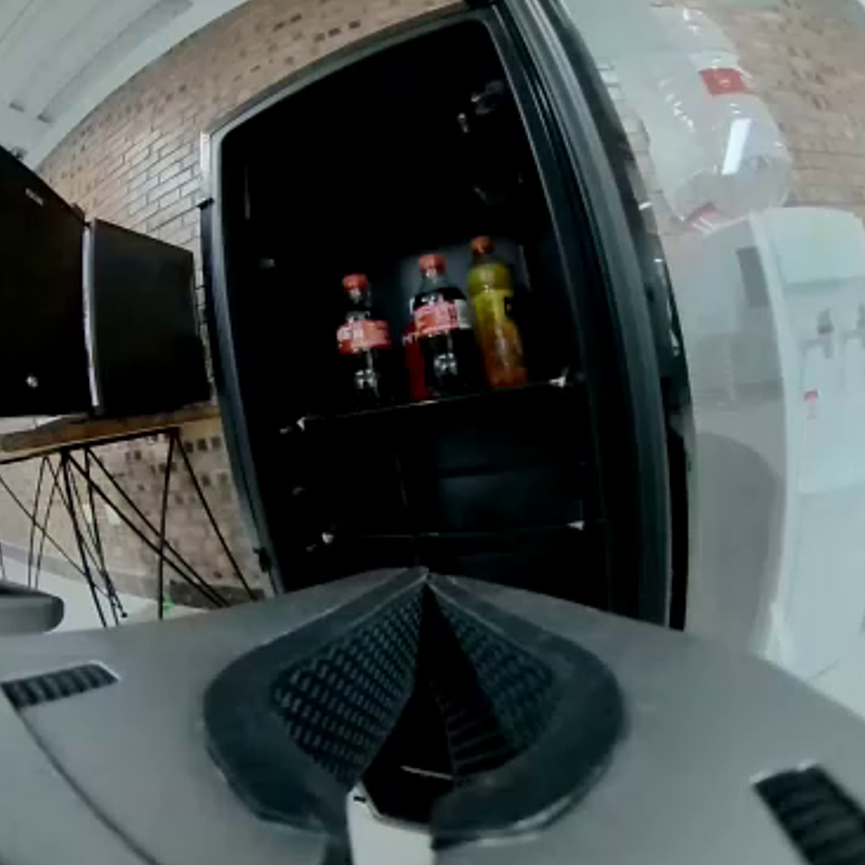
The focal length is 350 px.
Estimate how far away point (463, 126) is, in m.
0.306
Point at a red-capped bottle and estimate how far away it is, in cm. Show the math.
Position in the image: (361, 335)
Opposite edges: (360, 274), (367, 405)
Size in the image = sqrt((367 - 360)^2 + (405 - 274)^2) = 131 px
True size: about 15.8 cm
Distance from the camera = focal length * true size / size in the image = 350 * 15.8 / 131 = 42.2 cm
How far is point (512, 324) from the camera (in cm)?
47.5
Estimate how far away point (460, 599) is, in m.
0.094
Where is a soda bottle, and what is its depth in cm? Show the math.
Position in the image: (441, 312)
Opposite edges: (415, 329), (472, 317)
Size in the image = sqrt((472 - 415)^2 + (329 - 317)^2) = 58 px
True size: about 6.4 cm
Distance from the camera = focal length * true size / size in the image = 350 * 6.4 / 58 = 38.6 cm
